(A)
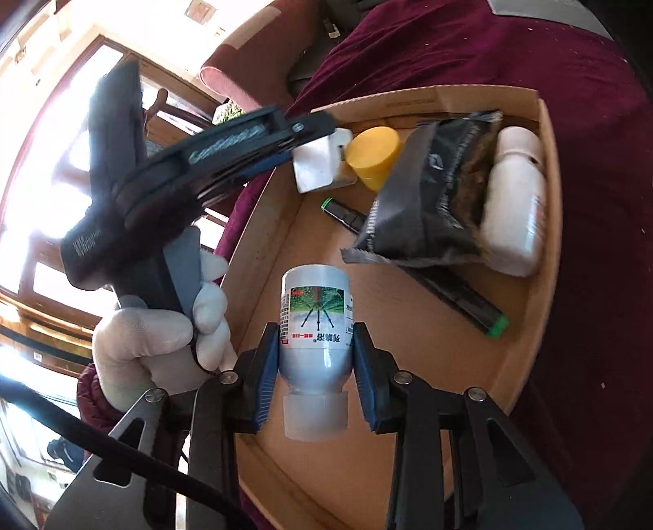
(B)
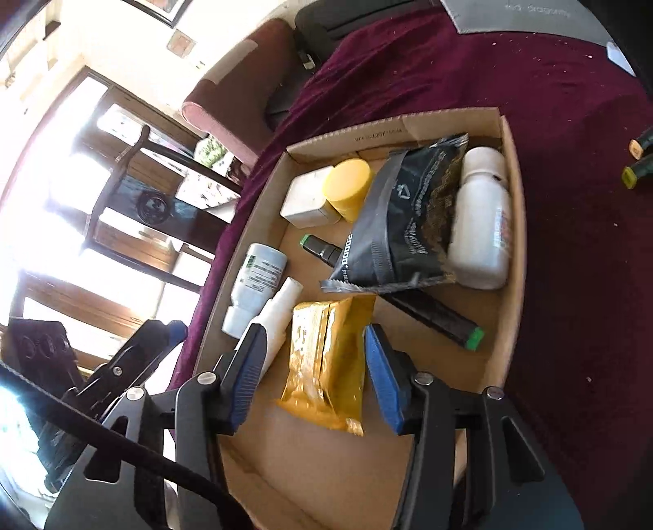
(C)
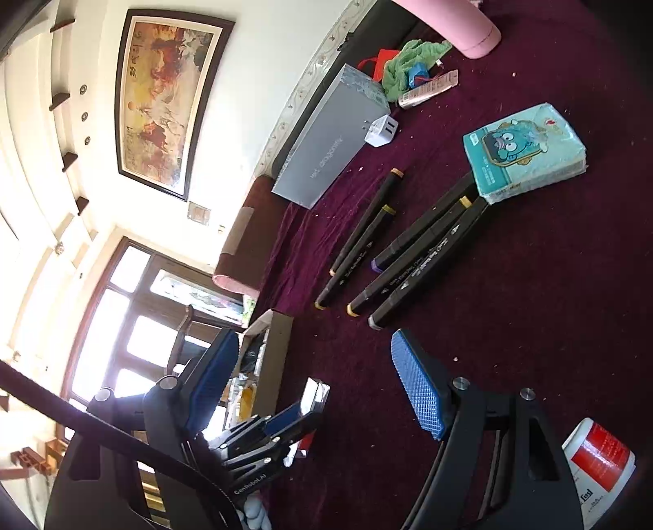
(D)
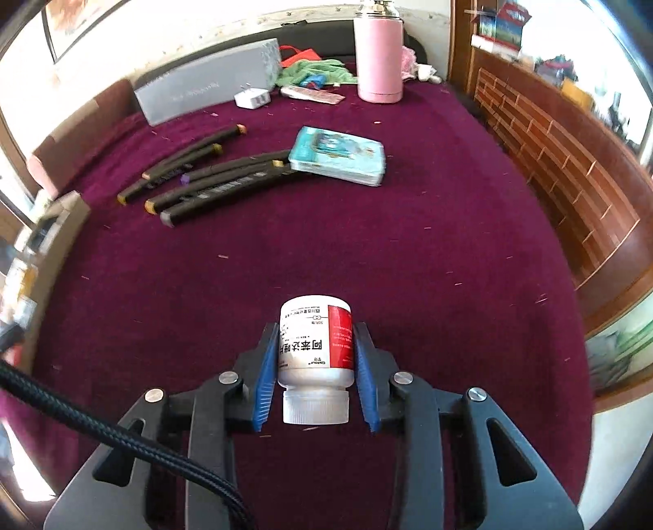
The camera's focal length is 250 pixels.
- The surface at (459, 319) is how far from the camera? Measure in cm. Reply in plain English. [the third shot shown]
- I'd estimate 13.2 centimeters.
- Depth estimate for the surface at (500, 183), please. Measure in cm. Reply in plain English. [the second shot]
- 10.0 centimeters.
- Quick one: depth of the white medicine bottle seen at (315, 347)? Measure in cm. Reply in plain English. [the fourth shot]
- It's 9.7 centimeters away.
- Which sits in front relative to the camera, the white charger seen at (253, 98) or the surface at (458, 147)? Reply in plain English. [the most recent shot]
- The surface at (458, 147).
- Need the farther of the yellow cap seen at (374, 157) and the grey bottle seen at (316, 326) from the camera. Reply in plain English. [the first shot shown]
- The yellow cap is further.
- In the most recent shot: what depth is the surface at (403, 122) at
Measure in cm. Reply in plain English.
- Depth: 27.2 centimeters.
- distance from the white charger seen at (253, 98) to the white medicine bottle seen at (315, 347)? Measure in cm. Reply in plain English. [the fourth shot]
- Close to 39.1 centimeters.
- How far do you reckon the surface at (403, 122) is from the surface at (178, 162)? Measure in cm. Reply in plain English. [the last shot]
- It's about 28.7 centimeters.
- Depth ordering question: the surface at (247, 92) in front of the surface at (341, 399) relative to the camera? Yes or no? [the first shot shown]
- no
